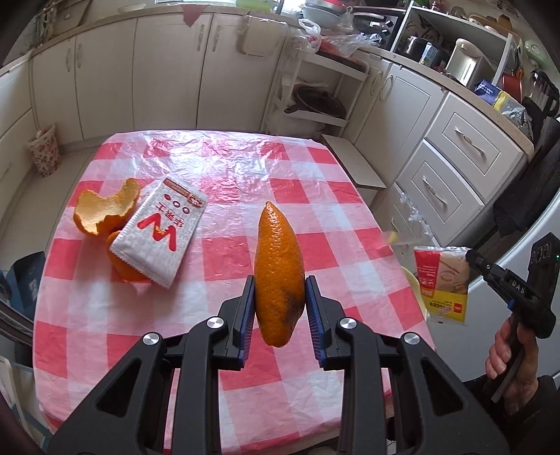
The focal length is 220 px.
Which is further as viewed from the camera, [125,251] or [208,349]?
[125,251]

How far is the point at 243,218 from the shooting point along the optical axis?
10.96 inches

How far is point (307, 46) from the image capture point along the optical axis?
66.9 cm

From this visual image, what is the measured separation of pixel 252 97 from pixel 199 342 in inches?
46.23

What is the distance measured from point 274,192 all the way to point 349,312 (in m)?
0.20

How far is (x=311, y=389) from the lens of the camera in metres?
0.16

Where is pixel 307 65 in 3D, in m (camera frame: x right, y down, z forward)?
(0.146, -0.824, 0.869)

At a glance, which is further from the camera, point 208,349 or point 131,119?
point 131,119

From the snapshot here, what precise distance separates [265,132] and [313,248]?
3.325 ft

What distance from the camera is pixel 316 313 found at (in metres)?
0.09

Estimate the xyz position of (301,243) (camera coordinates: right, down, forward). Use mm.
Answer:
(30, 21, 278)

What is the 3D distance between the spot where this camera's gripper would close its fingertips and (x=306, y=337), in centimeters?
10.6

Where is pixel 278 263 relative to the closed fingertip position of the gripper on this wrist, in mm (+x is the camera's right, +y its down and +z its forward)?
(0, -16, -22)

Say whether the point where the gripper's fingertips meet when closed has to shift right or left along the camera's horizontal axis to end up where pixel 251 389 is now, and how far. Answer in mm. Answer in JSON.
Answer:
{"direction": "left", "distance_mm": 23}

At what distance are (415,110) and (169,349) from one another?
0.93 m

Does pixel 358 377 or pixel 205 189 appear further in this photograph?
pixel 205 189

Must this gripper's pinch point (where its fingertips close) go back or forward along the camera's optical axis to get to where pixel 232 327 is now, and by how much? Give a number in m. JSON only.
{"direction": "back", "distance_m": 0.052}

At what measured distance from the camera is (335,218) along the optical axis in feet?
1.07

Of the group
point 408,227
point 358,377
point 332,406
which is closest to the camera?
point 358,377

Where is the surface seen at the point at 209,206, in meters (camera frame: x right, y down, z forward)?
(-0.092, -0.028, 0.277)

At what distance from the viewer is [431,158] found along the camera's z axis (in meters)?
0.59

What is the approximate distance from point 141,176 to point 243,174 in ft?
0.54

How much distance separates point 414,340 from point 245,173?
32.4cm

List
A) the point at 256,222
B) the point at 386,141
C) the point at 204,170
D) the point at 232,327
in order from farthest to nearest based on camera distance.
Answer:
the point at 386,141
the point at 204,170
the point at 256,222
the point at 232,327

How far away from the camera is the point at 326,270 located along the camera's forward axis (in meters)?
0.26

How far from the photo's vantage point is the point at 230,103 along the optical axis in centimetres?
98.1

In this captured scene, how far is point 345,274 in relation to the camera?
26.1 cm
